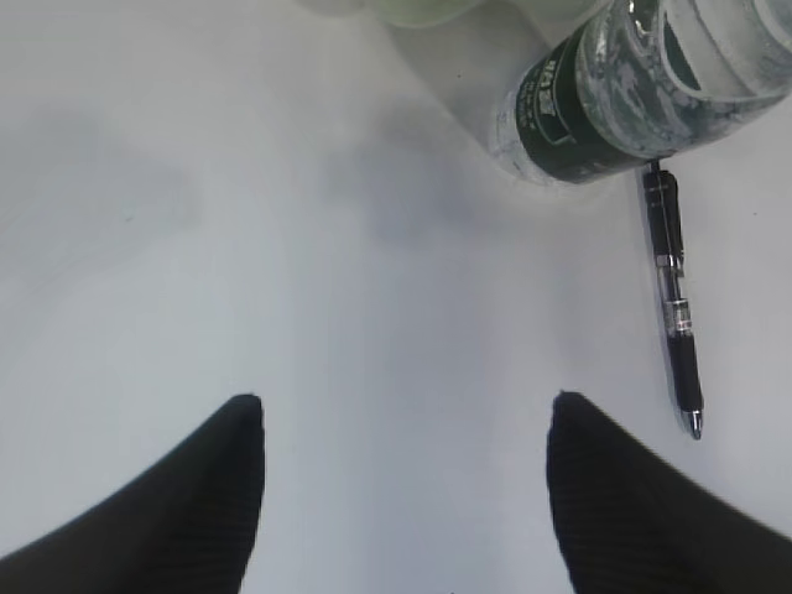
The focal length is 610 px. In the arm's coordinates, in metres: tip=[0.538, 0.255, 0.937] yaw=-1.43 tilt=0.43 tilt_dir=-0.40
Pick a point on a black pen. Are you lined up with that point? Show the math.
Black pen: pixel (661, 188)
Spot straight below the gripper: (323, 344)
Error right in the picture: about 0.167 m
Error up in the picture: about 0.076 m
Picture right, in the arm's axes = (cos(yaw), sin(yaw)) = (cos(-1.43), sin(-1.43)) = (0.140, -0.990)
Picture up, in the arm's axes = (-sin(yaw), cos(yaw)) = (0.990, 0.140)
Move = error right * picture right + error up * picture up = 0.167 * (0.140, -0.990) + 0.076 * (0.990, 0.140) = (0.099, -0.155) m
Goal = tip + move = (0.538, 0.255) + (0.099, -0.155) = (0.637, 0.100) m
Length of the move = sqrt(0.099^2 + (-0.155)^2) = 0.184 m
Lined up (within 0.02 m)? 0.184 >= 0.02, so no
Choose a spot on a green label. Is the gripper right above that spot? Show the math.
Green label: pixel (559, 139)
Spot straight below the gripper: (323, 344)
Error right in the picture: about 0.087 m
Error up in the picture: about 0.087 m
Picture right, in the arm's axes = (cos(yaw), sin(yaw)) = (cos(-1.43), sin(-1.43)) = (0.140, -0.990)
Picture up, in the arm's axes = (-sin(yaw), cos(yaw)) = (0.990, 0.140)
Move = error right * picture right + error up * picture up = 0.087 * (0.140, -0.990) + 0.087 * (0.990, 0.140) = (0.098, -0.074) m
Goal = tip + move = (0.538, 0.255) + (0.098, -0.074) = (0.636, 0.181) m
Length of the move = sqrt(0.098^2 + (-0.074)^2) = 0.123 m
Lined up (within 0.02 m)? 0.123 >= 0.02, so no
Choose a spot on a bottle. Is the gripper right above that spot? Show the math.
Bottle: pixel (656, 79)
Spot straight below the gripper: (323, 344)
Error right in the picture: about 0.088 m
Error up in the picture: about 0.092 m
Picture right, in the arm's axes = (cos(yaw), sin(yaw)) = (cos(-1.43), sin(-1.43)) = (0.140, -0.990)
Picture up, in the arm's axes = (-sin(yaw), cos(yaw)) = (0.990, 0.140)
Move = error right * picture right + error up * picture up = 0.088 * (0.140, -0.990) + 0.092 * (0.990, 0.140) = (0.103, -0.074) m
Goal = tip + move = (0.538, 0.255) + (0.103, -0.074) = (0.641, 0.181) m
Length of the move = sqrt(0.103^2 + (-0.074)^2) = 0.127 m
Lined up (within 0.02 m)? 0.127 >= 0.02, so no
